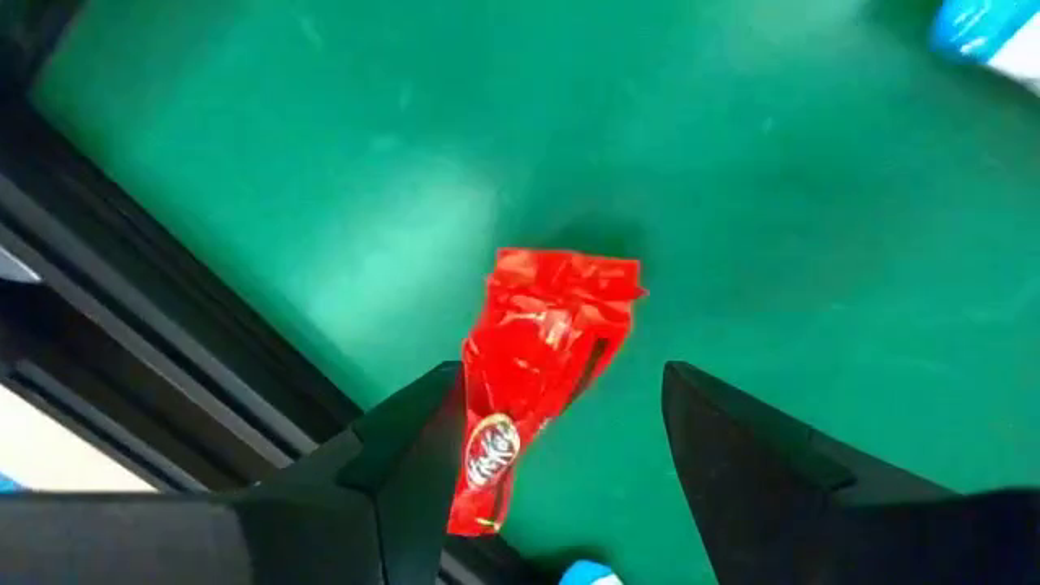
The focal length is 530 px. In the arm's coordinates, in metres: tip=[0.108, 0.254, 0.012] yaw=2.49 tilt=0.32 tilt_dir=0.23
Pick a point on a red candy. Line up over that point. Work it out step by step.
Red candy: at (537, 351)
Where the gripper would land: (572, 389)
Offset right in the picture ≈ -0.006 m
Offset up in the picture ≈ 0.010 m
Picture right, in the arm's axes = (cos(yaw), sin(yaw)) = (cos(2.49), sin(2.49)) = (-0.795, 0.606)
Picture up, in the arm's axes = (-sin(yaw), cos(yaw)) = (-0.606, -0.795)
Move = offset right × picture right + offset up × picture up = -0.006 × (-0.795, 0.606) + 0.010 × (-0.606, -0.795) = (-0.001, -0.012) m
New position = tip + move = (0.108, 0.254) + (-0.001, -0.012) = (0.107, 0.242) m
Distance to move = √((-0.001)² + (-0.012)²) = 0.012 m
Lined up to begin with (within 0.02 m)? 0.012 < 0.02, so yes
